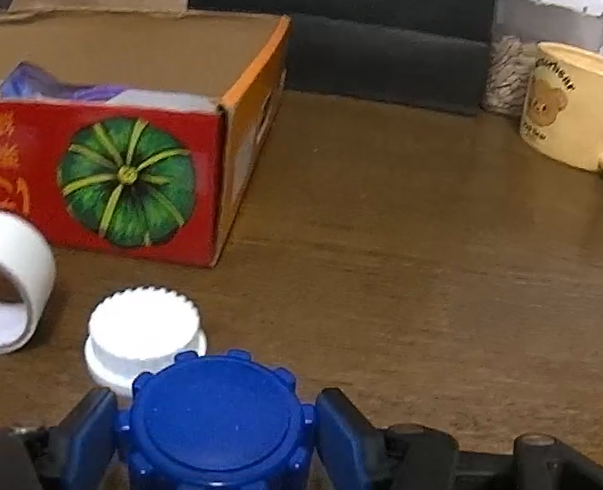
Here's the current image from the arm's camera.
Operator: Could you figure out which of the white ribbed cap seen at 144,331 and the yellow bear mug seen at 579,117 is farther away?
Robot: yellow bear mug
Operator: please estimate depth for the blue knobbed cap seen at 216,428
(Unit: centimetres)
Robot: 13.1
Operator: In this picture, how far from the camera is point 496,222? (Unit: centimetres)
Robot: 32.4
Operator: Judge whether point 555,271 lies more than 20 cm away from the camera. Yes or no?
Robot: yes
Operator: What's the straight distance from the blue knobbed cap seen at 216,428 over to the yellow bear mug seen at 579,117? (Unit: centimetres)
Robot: 37.7
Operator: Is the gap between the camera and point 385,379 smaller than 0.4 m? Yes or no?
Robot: yes
